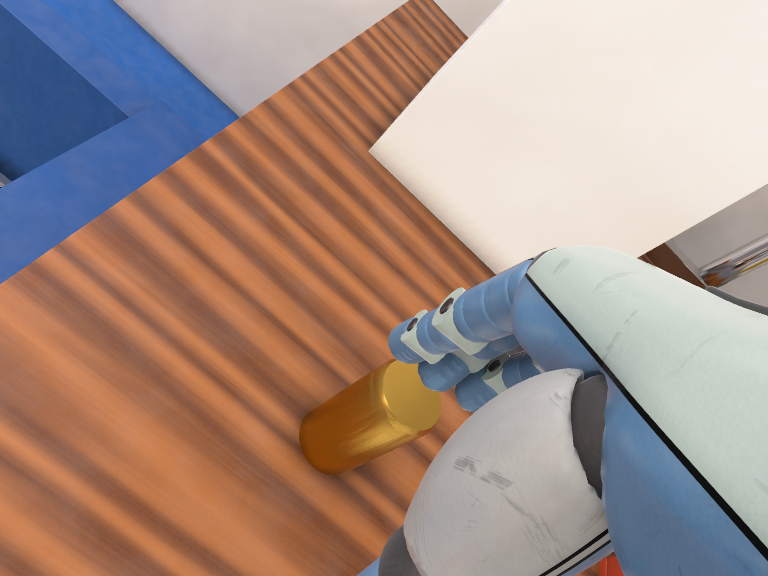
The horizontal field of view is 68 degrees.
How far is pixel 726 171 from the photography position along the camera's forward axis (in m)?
0.66

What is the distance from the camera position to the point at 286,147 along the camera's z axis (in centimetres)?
70.2

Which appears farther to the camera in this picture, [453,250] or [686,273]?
[686,273]

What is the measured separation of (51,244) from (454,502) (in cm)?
86.4

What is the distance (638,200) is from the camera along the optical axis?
717 mm

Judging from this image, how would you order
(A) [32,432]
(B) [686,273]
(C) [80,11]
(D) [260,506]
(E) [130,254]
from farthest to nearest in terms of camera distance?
(C) [80,11] > (B) [686,273] > (E) [130,254] > (D) [260,506] > (A) [32,432]

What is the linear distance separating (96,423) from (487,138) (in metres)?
0.56

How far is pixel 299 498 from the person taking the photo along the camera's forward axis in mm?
487

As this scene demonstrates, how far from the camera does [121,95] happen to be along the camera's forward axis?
1.04m

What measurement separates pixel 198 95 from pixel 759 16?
68.20 inches

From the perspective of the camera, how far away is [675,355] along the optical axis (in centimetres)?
6.6

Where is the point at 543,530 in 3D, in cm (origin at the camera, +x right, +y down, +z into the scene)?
(2.0, 3.1, 7.2)

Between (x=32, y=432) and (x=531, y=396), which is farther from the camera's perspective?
(x=32, y=432)

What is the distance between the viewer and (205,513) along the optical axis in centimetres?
43.4

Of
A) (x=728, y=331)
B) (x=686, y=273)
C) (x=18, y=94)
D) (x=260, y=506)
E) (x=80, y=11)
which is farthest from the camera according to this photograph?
(x=80, y=11)

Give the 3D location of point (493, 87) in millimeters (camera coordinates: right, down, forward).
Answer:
(135, -247, 695)

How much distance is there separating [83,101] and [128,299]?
74.4 cm

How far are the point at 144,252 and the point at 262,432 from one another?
19.4cm

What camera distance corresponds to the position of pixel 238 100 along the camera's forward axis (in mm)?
1956

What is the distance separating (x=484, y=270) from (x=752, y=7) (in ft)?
1.43

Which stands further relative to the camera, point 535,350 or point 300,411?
point 300,411

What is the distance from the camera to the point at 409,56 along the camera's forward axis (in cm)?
103.9

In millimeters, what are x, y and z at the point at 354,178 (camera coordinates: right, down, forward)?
(-40, -147, 757)
